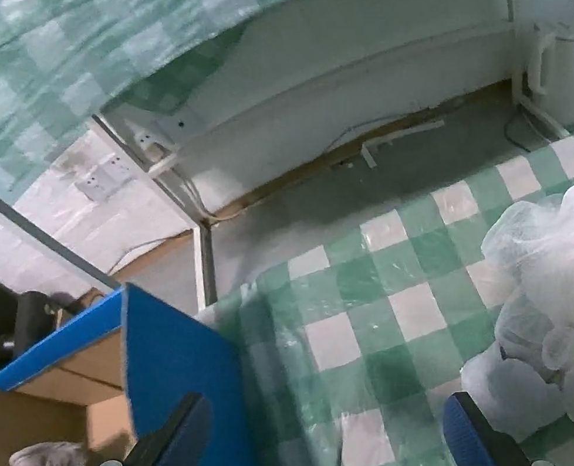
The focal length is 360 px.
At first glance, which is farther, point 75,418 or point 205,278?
point 205,278

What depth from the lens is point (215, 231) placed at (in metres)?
0.930

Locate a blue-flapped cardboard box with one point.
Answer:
(188, 385)

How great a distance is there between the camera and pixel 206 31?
0.773 ft

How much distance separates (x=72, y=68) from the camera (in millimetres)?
232

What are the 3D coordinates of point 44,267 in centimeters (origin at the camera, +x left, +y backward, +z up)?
(72.0, -89.1, -6.5)

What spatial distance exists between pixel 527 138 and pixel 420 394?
0.779 metres

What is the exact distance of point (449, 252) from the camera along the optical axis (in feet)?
0.767

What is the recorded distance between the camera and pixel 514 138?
714mm

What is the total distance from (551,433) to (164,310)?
0.791 feet

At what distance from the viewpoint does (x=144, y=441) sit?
76 millimetres

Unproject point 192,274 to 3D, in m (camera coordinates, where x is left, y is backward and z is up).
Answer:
(0.235, -0.873, -0.097)

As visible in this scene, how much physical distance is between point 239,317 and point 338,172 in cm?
65.7

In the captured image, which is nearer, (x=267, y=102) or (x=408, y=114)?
(x=267, y=102)

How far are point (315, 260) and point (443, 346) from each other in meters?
0.108

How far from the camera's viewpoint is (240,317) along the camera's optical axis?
0.858 ft

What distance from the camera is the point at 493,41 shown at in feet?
2.166

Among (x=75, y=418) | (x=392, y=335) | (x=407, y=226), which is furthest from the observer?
(x=75, y=418)
